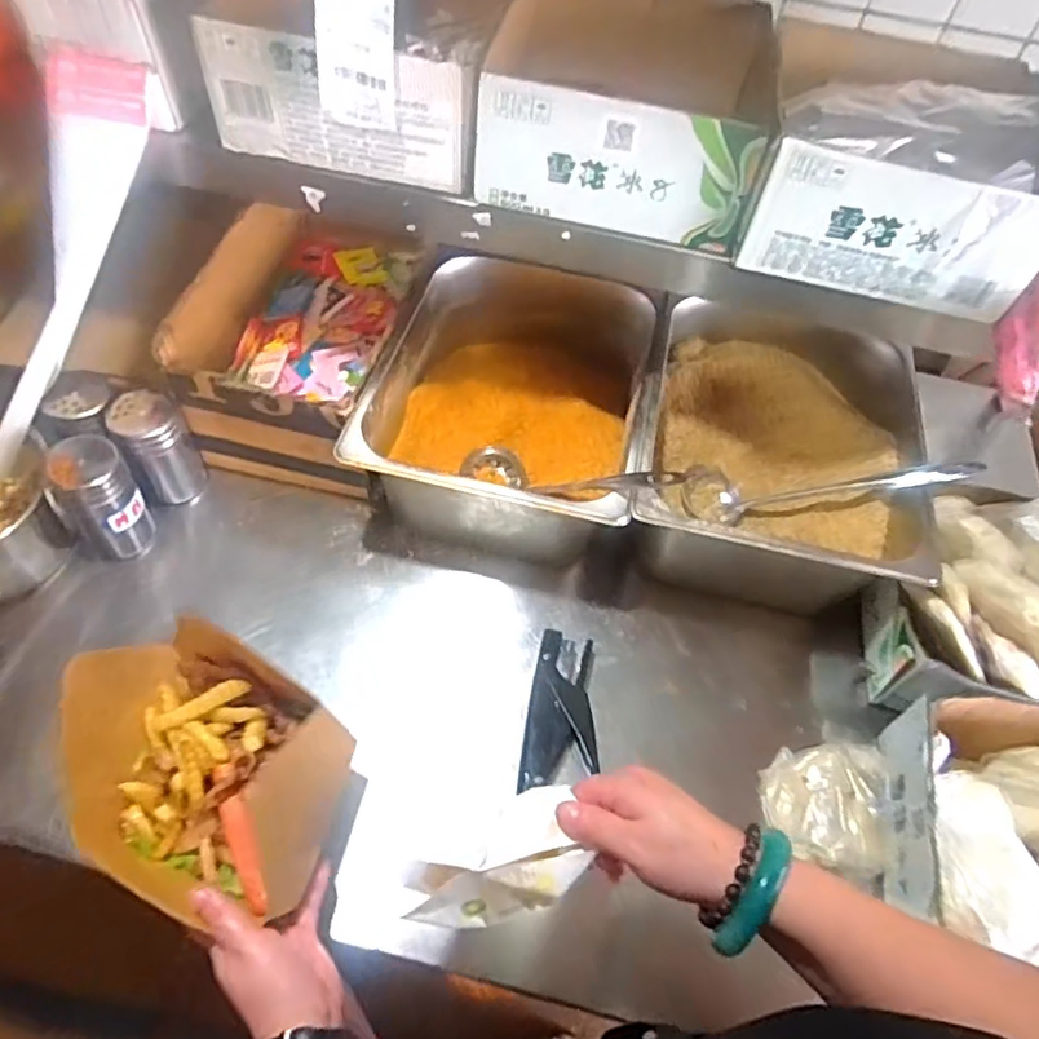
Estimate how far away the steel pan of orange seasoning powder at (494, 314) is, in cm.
76.3
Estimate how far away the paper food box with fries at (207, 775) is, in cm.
54.9
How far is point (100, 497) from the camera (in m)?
0.669
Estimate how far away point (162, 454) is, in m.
0.714
